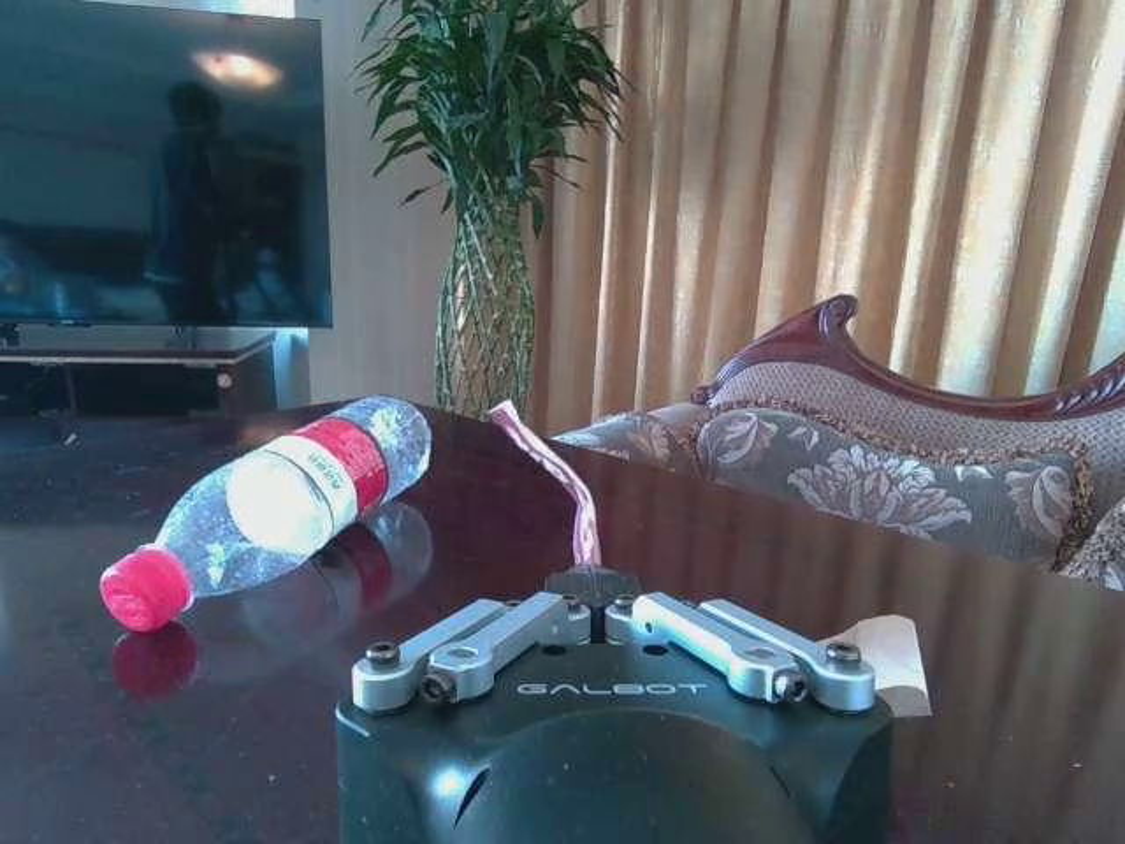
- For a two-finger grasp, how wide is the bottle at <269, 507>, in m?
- About 0.061 m.
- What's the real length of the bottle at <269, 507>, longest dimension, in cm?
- Roughly 20.1 cm at its longest.
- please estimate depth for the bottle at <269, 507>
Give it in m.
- Estimated at 0.329 m.
